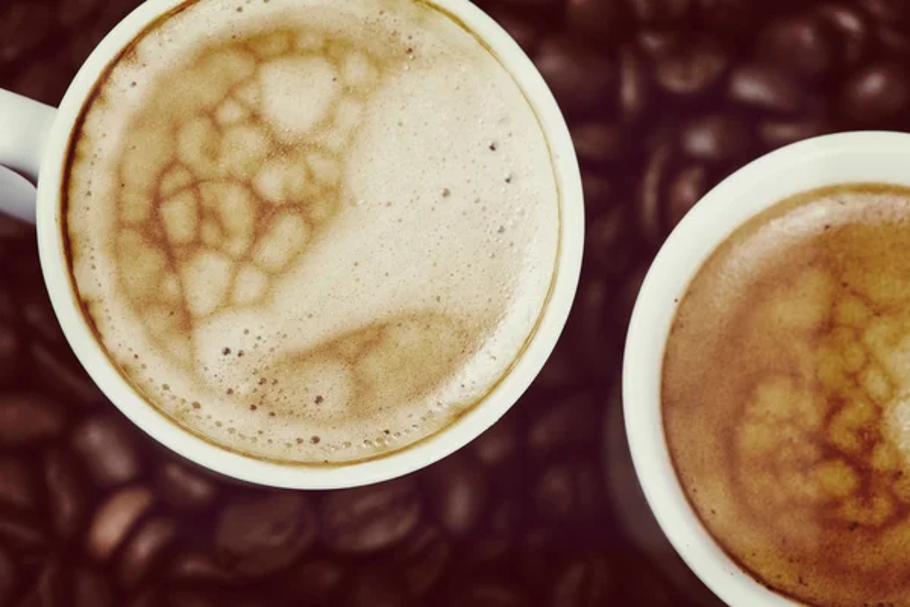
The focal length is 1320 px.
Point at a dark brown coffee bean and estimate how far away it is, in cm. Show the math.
Position in the image: (652, 191)
Endpoints: (648, 239), (660, 143)
Size in the image = √((660 − 648)² + (239 − 143)²) = 97 px
Actual size ≈ 1.2 cm
Distance = focal length × actual size / size in the image = 1320 × 1.2 / 97 = 16.3 cm
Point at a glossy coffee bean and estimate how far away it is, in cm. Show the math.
Position in the image: (264, 533)
Endpoints: (217, 551), (313, 513)
Size in the image = √((313 − 217)² + (551 − 513)²) = 103 px
Actual size ≈ 1.3 cm
Distance = focal length × actual size / size in the image = 1320 × 1.3 / 103 = 16.7 cm
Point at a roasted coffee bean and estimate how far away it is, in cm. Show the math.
Position in the image: (370, 516)
Endpoints: (322, 531), (419, 501)
Size in the image = √((419 − 322)² + (531 − 501)²) = 102 px
Actual size ≈ 1.3 cm
Distance = focal length × actual size / size in the image = 1320 × 1.3 / 102 = 16.8 cm
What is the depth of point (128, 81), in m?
0.142
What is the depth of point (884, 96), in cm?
16.6
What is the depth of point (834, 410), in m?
0.144
